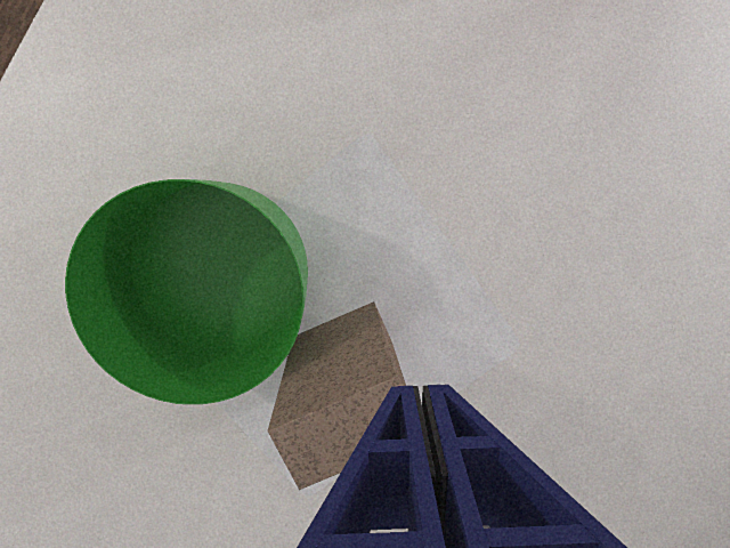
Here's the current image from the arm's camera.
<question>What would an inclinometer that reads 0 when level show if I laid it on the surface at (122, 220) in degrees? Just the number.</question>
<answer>88</answer>
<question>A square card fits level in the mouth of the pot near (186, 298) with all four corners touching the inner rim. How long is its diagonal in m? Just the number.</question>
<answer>0.20</answer>
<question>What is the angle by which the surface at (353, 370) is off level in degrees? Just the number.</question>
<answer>90</answer>
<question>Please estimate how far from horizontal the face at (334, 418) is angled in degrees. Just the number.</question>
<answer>0</answer>
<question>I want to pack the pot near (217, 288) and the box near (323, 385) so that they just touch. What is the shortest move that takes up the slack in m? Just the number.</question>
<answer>0.01</answer>
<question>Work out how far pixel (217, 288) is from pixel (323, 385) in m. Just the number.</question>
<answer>0.20</answer>
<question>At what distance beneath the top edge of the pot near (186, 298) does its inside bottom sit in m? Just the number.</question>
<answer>0.11</answer>
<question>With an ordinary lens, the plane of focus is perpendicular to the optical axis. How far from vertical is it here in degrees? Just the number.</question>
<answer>77</answer>
